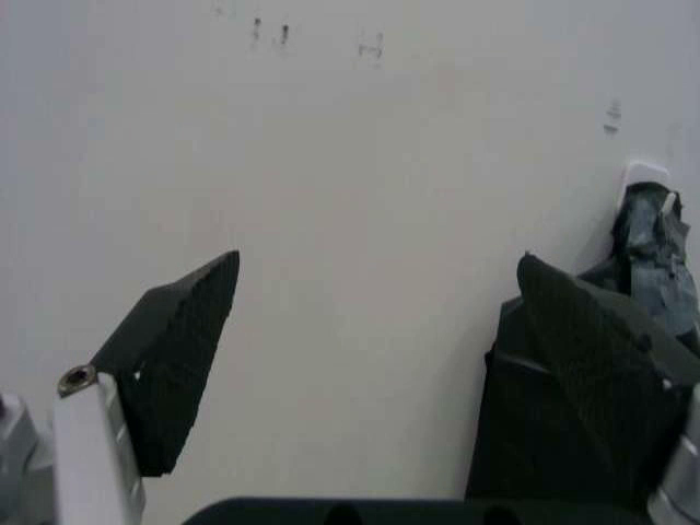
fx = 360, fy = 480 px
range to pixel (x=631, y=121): 41.1 cm
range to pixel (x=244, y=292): 40.8 cm
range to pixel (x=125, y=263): 39.8 cm
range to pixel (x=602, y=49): 40.2 cm
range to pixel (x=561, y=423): 39.4 cm
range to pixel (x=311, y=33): 38.6 cm
